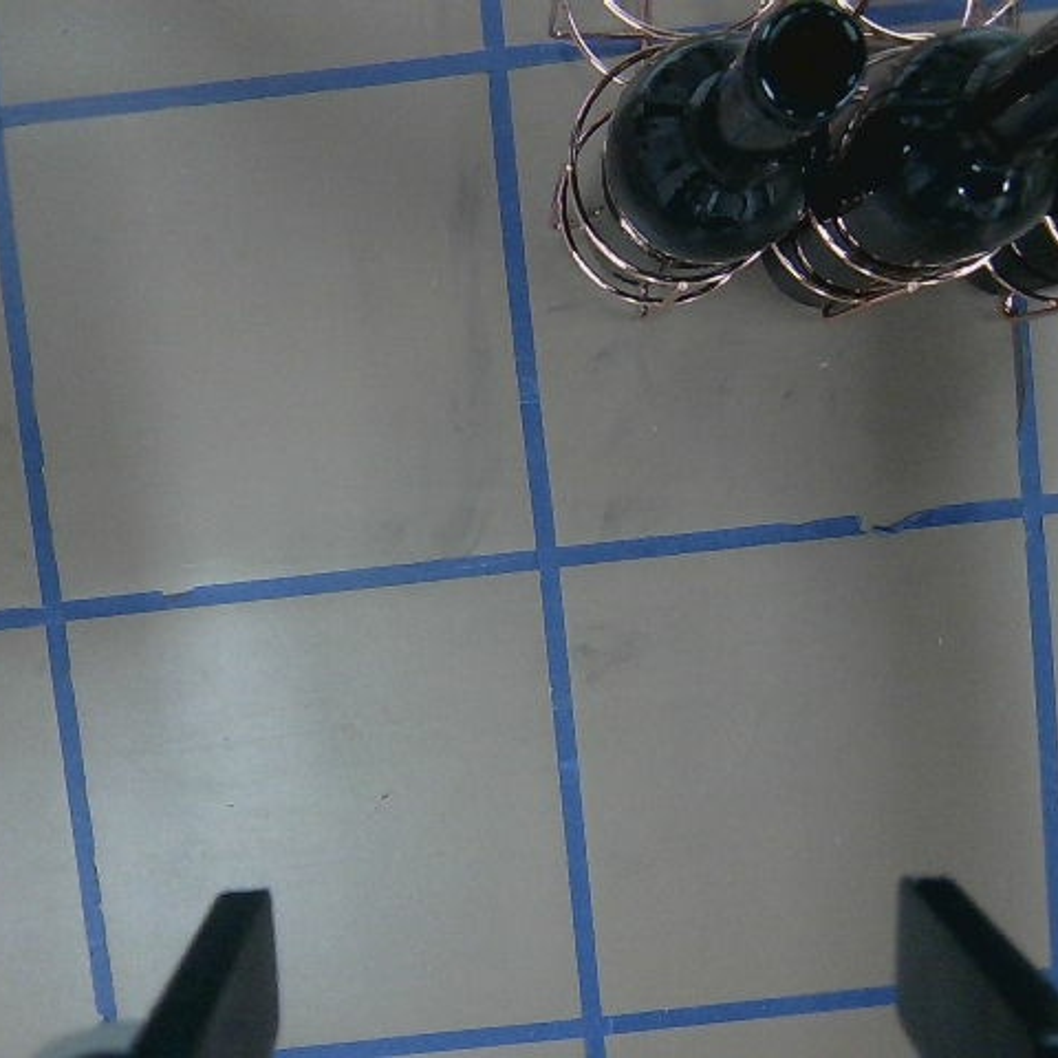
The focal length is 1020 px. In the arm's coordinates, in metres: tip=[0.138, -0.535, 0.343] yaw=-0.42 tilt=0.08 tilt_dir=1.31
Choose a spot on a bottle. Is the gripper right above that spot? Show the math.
Bottle: at (710, 142)
Where the gripper would land: (539, 638)
Gap right in the picture ≈ 0.049 m
Gap up in the picture ≈ 0.168 m
Picture right, in the arm's axes = (cos(yaw), sin(yaw)) = (cos(-0.42), sin(-0.42)) = (0.913, -0.408)
Picture up, in the arm's axes = (-sin(yaw), cos(yaw)) = (0.408, 0.913)
Move = gap right · picture right + gap up · picture up = 0.049 · (0.913, -0.408) + 0.168 · (0.408, 0.913) = (0.113, 0.133) m
New position = tip + move = (0.138, -0.535) + (0.113, 0.133) = (0.251, -0.402) m
Distance to move = √(0.113² + 0.133²) = 0.175 m
Lined up (within 0.02 m)? 0.175 ≥ 0.02, so no
